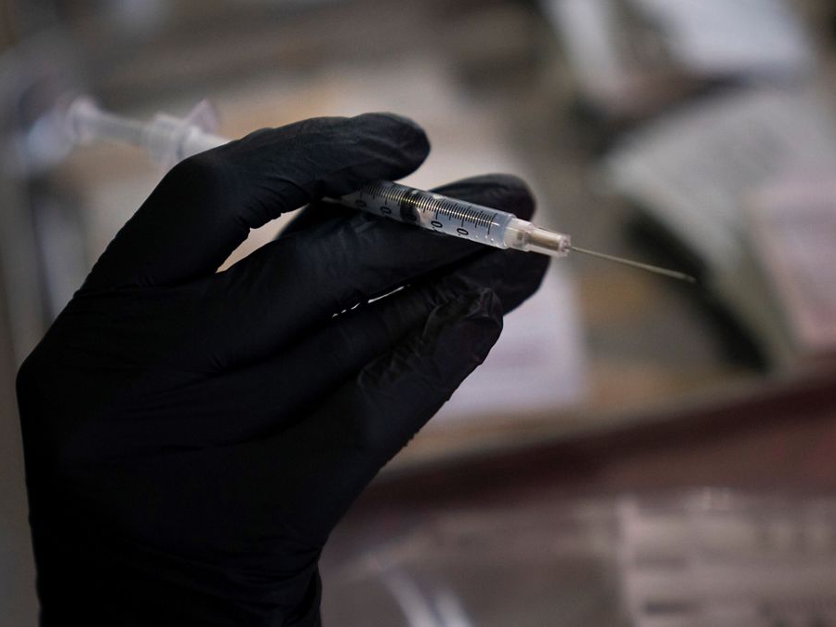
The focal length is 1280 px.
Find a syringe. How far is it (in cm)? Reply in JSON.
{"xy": [373, 197], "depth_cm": 25.5}
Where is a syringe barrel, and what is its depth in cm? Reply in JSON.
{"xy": [456, 218], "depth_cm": 24.4}
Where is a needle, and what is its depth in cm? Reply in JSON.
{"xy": [637, 265], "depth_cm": 25.1}
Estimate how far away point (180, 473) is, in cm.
24.9
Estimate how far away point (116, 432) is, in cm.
24.9
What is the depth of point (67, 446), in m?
0.245
